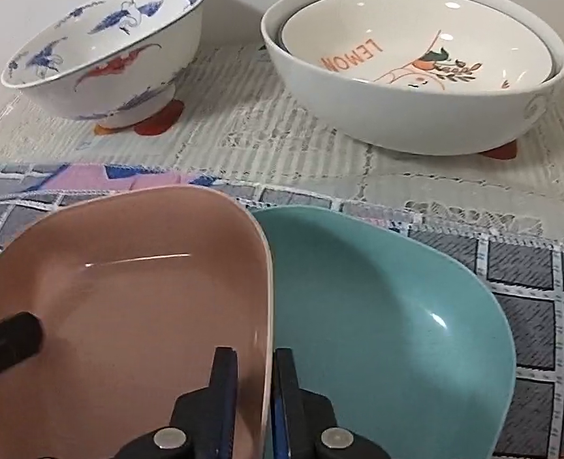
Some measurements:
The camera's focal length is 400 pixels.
[request] Estimate how far from the lens the point at <559, 367> is.
[reply] About 14.0 cm.
[request] Camera distance of the point at <125, 196>?
[reply] About 16.5 cm.
[request] How far back from the lens is the point at <136, 423>?
[reply] About 13.1 cm.
[request] Give me the range from the camera to the point at <393, 216>.
[reply] About 19.5 cm.
[request] From the camera's point of view, how much farther is the point at <173, 42> than the point at <46, 452>?
[reply] About 12.1 cm.
[request] is the point at <349, 453> further away than 4 cm from cam
(yes/no)
[reply] Yes.
